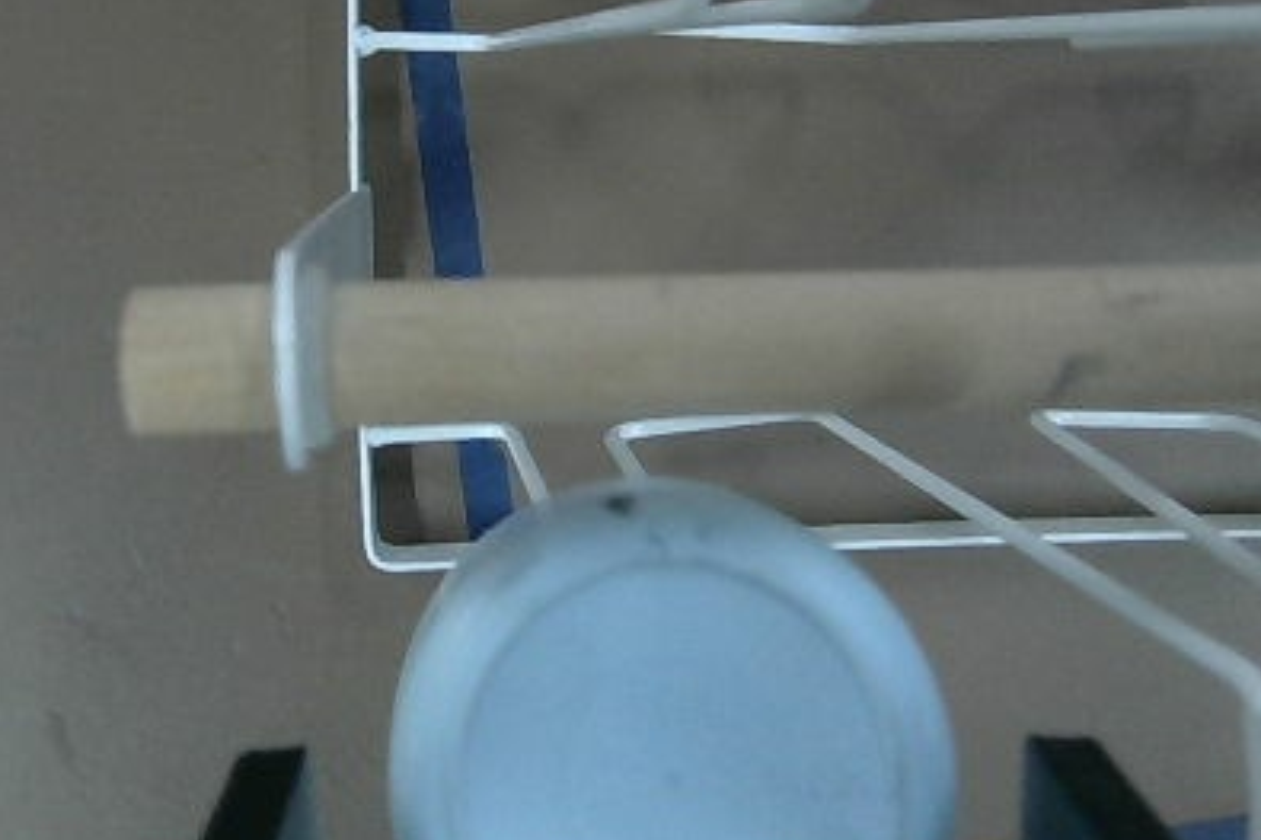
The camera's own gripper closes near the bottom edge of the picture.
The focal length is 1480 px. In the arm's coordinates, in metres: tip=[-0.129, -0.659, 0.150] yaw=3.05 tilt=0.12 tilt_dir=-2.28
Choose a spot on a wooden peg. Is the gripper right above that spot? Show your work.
Wooden peg: pixel (866, 340)
Spot straight below the gripper: (661, 803)
Error right in the image ≈ 0.015 m
Error up in the image ≈ 0.052 m
Image right, in the arm's axes = (cos(yaw), sin(yaw)) = (cos(3.05), sin(3.05)) = (-0.996, 0.091)
Image up, in the arm's axes = (-sin(yaw), cos(yaw)) = (-0.091, -0.996)
Move = error right * image right + error up * image up = 0.015 * (-0.996, 0.091) + 0.052 * (-0.091, -0.996) = (-0.020, -0.050) m
Target = tip + move = (-0.129, -0.659) + (-0.020, -0.050) = (-0.149, -0.709) m
Length of the move = sqrt((-0.020)^2 + (-0.050)^2) = 0.054 m
Lined up (within 0.02 m)? 0.054 >= 0.02, so no
